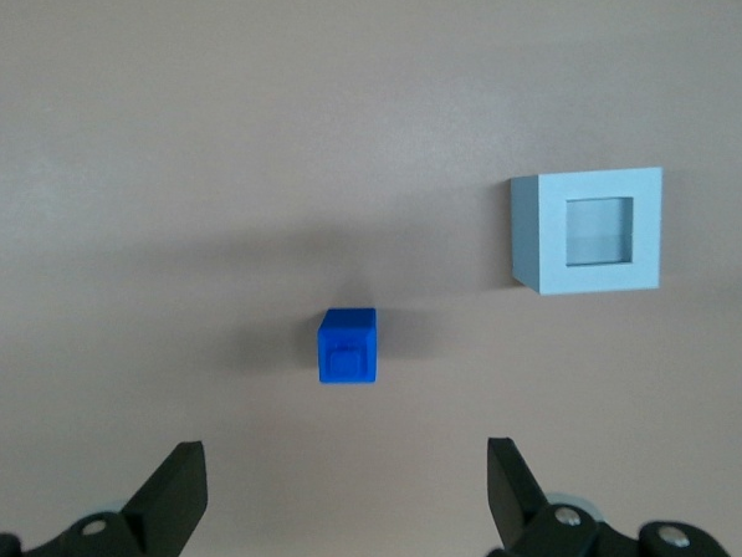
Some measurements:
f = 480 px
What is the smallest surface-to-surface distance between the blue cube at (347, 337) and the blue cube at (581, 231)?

Approximately 12.1 centimetres.

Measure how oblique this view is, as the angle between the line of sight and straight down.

Approximately 10 deg.

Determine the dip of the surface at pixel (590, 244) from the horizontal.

Approximately 1 deg.

